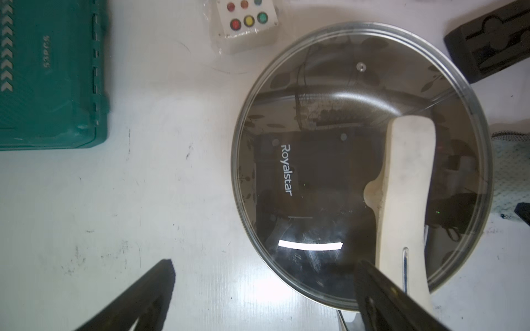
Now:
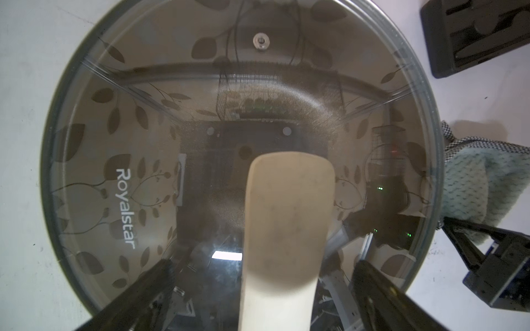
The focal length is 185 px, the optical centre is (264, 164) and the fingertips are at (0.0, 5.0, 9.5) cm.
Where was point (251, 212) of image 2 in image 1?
[392, 148]
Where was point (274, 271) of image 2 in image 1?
[406, 182]
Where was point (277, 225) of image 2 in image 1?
[408, 153]
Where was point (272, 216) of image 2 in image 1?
[405, 148]
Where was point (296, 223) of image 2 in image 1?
[418, 151]
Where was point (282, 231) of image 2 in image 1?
[411, 156]
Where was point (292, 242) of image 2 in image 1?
[416, 163]
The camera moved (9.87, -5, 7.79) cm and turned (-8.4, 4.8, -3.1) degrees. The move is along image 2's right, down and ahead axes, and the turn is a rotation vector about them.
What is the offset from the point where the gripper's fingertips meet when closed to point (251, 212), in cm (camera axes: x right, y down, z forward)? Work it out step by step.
In image 1: (392, 148)
Lens distortion: small
Corrected for the turn = (392, 148) rotated by (8.4, -4.8, 3.1) degrees = (374, 128)
Disparity in x = 374 - 251 = 123 px
Pixels from centre = 374 - 264 = 110 px
Depth = (focal length * move right - pixels from centre * move ahead) / disparity = (185 * 9.87 - 110 * 7.79) / 123 = (1825.95 - 856.9) / 123 = 969.05 / 123 = 7.9 cm
Right of the camera ~ -0.6 cm
Down from the camera ~ 1.9 cm
From the fingertips = (right, down, depth) - fingertips = (-0.6, 1.9, 7.9) - (0.0, 5.0, 9.5) = (-0.6, -3.1, -1.6) cm
Between the fingers? no
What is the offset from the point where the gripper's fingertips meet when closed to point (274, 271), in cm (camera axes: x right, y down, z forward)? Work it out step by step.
In image 1: (406, 182)
Lens distortion: small
Corrected for the turn = (406, 182) rotated by (8.4, -4.8, 3.1) degrees = (382, 161)
Disparity in y = 161 - 271 = -110 px
Pixels from centre = 161 - 164 = -3 px
Depth = (focal length * move down - pixels from centre * move ahead) / disparity = (185 * (-5) - (-3) * 7.79) / (-110) = (-925 - (-23.37)) / (-110) = -901.63 / (-110) = 8.2 cm
Right of the camera ~ 0.5 cm
Down from the camera ~ 4.4 cm
From the fingertips = (right, down, depth) - fingertips = (0.5, 4.4, 8.2) - (0.0, 5.0, 9.5) = (0.5, -0.6, -1.3) cm
Between the fingers? maybe
